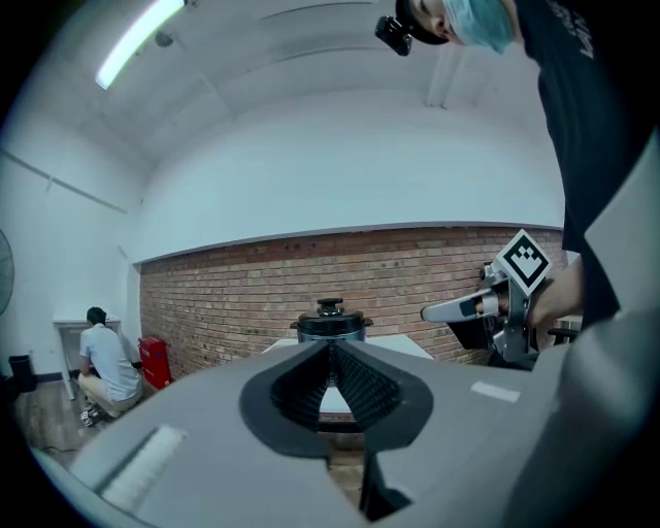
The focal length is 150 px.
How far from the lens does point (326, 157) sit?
1004mm

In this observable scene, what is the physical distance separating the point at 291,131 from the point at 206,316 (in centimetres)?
174.1

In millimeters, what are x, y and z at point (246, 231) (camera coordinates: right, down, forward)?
(-560, -216, 977)

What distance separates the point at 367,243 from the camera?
3.289 ft

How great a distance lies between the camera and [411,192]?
884mm

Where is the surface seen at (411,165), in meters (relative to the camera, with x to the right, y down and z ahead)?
(0.582, -0.690, 0.917)

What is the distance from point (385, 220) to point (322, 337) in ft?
2.421

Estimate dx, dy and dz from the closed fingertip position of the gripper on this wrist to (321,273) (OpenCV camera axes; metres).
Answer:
(-0.061, 0.016, 0.895)

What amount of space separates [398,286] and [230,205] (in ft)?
4.386

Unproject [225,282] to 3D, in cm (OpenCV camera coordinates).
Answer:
(-81.5, 14.8, 108.5)

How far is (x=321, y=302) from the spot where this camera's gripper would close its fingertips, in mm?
465

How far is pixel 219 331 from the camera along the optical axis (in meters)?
1.025

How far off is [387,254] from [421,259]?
235 mm

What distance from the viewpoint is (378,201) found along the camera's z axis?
2.951 feet

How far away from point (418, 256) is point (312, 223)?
0.714m

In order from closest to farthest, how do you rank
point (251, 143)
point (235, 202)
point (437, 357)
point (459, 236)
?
1. point (437, 357)
2. point (459, 236)
3. point (235, 202)
4. point (251, 143)

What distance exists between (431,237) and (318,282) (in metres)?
0.834

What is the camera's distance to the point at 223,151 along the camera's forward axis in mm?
1194

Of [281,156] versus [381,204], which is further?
[281,156]

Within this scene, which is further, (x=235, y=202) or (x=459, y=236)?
(x=235, y=202)

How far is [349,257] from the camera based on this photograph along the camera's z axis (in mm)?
1002

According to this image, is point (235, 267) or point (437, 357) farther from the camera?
point (235, 267)

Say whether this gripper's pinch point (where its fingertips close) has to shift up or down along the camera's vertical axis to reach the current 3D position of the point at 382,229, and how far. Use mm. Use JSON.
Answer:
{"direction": "up", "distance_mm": 267}

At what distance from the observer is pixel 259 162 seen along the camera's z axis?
1.080 metres

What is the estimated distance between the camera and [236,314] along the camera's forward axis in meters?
1.030

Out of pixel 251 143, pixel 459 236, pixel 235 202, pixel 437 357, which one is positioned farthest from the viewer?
pixel 251 143

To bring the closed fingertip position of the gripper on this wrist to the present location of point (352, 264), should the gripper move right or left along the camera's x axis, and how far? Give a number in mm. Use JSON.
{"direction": "right", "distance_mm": 139}
